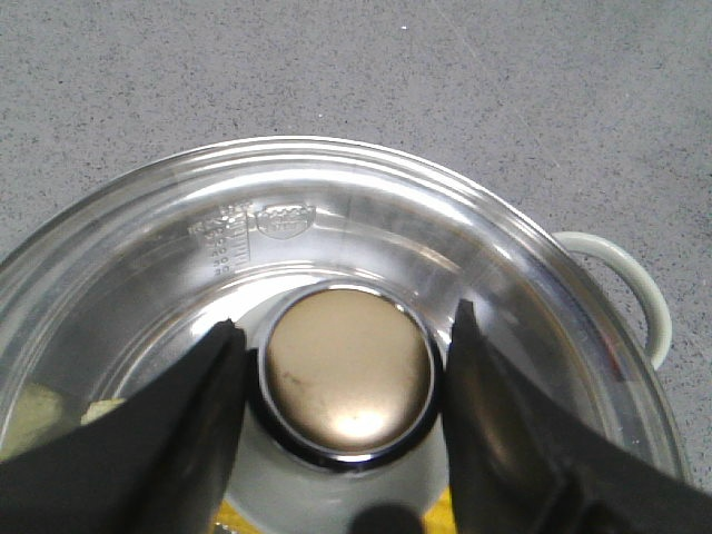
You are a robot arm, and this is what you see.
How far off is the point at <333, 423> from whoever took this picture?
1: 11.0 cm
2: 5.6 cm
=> 1
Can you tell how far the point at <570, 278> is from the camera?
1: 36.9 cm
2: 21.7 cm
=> 2
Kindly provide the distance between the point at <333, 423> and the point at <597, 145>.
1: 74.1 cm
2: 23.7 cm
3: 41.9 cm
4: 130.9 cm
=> 3
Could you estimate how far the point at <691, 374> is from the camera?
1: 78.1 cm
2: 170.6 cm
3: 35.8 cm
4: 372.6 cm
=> 3
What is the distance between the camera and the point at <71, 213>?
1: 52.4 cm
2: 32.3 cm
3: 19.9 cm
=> 3
